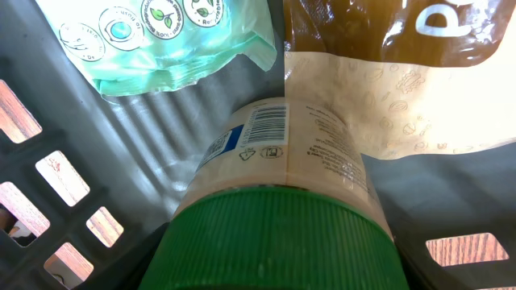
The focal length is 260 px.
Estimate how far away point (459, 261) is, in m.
0.108
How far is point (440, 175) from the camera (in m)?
0.117
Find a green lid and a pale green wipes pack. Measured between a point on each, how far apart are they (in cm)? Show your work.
Green lid: pixel (264, 237), depth ≈ 5.2 cm
Pale green wipes pack: pixel (143, 45), depth ≈ 9.1 cm
Difference in the image plane ≈ 6.7 cm
Depth difference = 9.1 - 5.2 = 3.9 cm
Total distance = √(difference in the image plane² + depth difference²) = √(6.7² + 3.9²) = 7.8 cm
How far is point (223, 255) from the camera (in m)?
0.050
